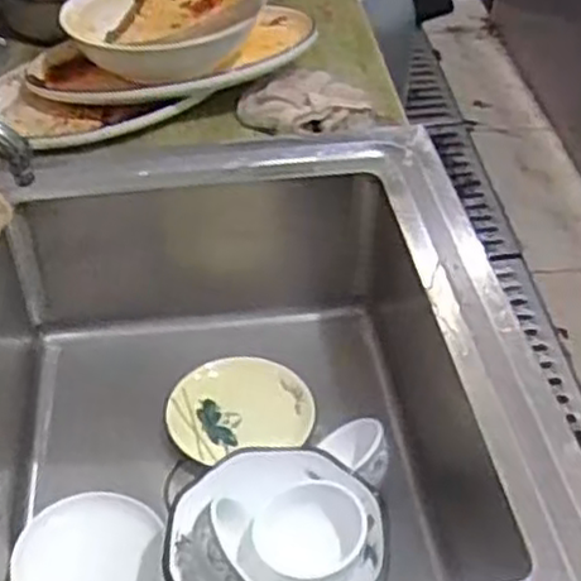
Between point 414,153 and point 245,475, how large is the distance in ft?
1.387

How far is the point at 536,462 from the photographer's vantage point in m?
0.695

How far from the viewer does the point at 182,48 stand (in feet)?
3.633

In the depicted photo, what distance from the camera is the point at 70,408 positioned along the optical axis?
100.0 cm

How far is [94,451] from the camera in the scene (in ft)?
3.160

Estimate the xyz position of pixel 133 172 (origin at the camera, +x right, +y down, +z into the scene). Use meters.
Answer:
(-0.177, -0.133, 0.994)

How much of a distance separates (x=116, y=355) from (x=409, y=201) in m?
0.407

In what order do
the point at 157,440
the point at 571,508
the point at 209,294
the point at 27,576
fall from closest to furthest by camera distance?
1. the point at 571,508
2. the point at 27,576
3. the point at 157,440
4. the point at 209,294

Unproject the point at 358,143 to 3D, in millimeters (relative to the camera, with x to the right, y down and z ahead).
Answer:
(76, -167, 1026)

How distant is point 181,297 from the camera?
1.086 m

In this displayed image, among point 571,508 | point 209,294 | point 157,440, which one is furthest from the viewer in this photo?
point 209,294

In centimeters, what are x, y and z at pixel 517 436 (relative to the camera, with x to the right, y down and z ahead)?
(17.6, 11.4, 71.3)

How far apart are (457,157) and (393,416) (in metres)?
1.759

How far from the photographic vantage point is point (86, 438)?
973 mm

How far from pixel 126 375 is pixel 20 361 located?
0.125 m

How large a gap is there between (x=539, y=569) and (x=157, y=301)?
0.597m

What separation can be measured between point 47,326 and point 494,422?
1.876ft

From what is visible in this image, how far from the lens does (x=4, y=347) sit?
1.047 metres

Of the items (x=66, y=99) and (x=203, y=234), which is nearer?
(x=203, y=234)

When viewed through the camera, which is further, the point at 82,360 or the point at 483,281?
the point at 82,360

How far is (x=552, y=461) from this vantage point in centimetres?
69.8

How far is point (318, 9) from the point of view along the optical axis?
1.488 m

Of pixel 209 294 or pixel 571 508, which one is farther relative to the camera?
pixel 209 294
